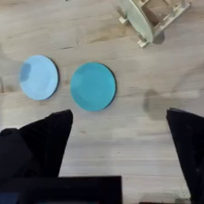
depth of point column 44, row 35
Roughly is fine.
538 millimetres
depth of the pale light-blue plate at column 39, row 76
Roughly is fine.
550 millimetres
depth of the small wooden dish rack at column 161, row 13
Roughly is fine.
431 millimetres
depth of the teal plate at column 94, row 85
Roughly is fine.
493 millimetres
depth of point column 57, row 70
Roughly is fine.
532 millimetres
